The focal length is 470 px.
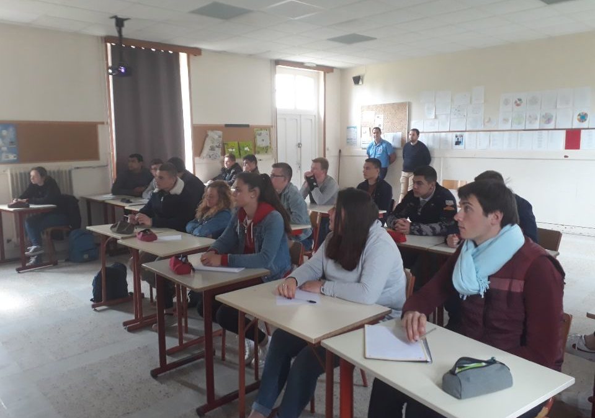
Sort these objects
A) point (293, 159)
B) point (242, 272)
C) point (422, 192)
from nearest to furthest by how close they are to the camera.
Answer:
point (242, 272) → point (422, 192) → point (293, 159)

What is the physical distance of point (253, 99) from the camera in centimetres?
847

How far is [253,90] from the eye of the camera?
27.7ft

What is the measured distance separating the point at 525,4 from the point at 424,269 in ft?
11.8

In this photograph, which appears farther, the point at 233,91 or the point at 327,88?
the point at 327,88

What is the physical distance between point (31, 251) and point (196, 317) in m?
2.99

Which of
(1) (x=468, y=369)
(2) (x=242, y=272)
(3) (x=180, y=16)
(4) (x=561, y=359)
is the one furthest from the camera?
(3) (x=180, y=16)

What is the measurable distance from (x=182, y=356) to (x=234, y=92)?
19.2 feet

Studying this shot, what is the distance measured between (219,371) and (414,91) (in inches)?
282

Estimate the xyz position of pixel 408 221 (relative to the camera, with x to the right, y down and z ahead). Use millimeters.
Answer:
(894, 102, 3778)

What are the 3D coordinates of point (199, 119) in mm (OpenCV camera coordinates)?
(-1617, -1479, 7736)

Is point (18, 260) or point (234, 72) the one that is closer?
point (18, 260)

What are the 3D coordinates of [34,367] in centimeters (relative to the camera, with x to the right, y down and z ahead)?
(-170, 103, 303)

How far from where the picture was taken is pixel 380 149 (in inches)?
355

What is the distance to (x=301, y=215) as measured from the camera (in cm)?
434

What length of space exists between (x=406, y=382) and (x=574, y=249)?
5.80 meters

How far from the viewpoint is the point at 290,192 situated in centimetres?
445

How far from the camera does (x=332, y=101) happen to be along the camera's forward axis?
392 inches

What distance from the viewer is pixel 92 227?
4.01 meters

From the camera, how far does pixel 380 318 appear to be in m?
1.99

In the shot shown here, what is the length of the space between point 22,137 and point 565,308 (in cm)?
634

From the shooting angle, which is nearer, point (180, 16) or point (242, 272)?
point (242, 272)

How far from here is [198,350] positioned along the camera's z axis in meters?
3.24
